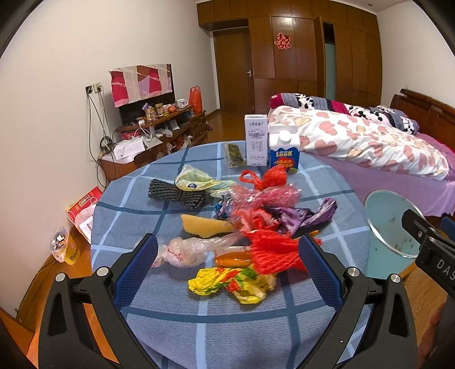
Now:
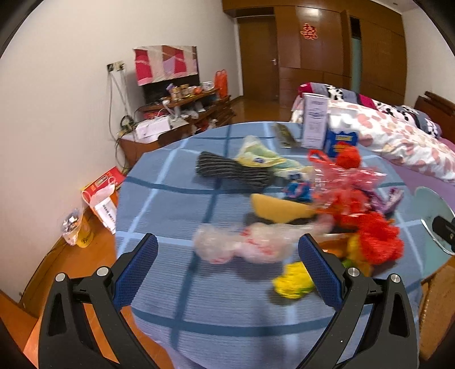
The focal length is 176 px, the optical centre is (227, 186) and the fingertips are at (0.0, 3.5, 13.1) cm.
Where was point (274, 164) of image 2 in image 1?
[207, 187]
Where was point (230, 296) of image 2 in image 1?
[161, 290]
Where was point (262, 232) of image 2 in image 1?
[178, 244]
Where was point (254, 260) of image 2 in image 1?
[174, 264]
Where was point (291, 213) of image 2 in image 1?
[211, 229]
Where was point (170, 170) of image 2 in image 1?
[130, 195]
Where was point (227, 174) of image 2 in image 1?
[170, 198]
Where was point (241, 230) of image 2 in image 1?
[167, 242]
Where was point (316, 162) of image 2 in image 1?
[246, 182]
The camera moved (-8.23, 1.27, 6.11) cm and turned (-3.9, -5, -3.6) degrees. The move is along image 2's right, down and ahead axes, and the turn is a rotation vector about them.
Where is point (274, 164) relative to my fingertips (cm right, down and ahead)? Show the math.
Same point in image 1: (207, 187)
Lens distortion: small
Without the rotation = (207, 187) rotated by (3.9, 5, 3.6) degrees = (223, 174)
Parallax in x = 223 - 274 = -51 px
Pixels from centre = 223 - 227 = -4 px
Depth = (focal length · move right - pixels from centre · move ahead) / parallax = (176 · (-8.23) - (-4) · 6.11) / (-51) = (-1448.48 - (-24.44)) / (-51) = -1424.04 / (-51) = 27.9 cm
Right of the camera ≈ 7.7 cm
Down from the camera ≈ -3.6 cm
From the fingertips = (right, down, depth) - fingertips = (7.7, -3.6, 27.9) - (0.0, 3.5, 13.1) = (7.7, -7.1, 14.8) cm
Between the fingers? no
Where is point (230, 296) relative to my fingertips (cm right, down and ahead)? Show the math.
Same point in image 1: (161, 290)
Lens distortion: too large to triangulate
Depth ≈ 14.9 cm
Right of the camera ≈ 0.2 cm
Down from the camera ≈ 10.8 cm
From the fingertips = (right, down, depth) - fingertips = (0.2, 10.8, 14.9) - (0.0, 3.5, 13.1) = (0.2, 7.3, 1.8) cm
Between the fingers? no
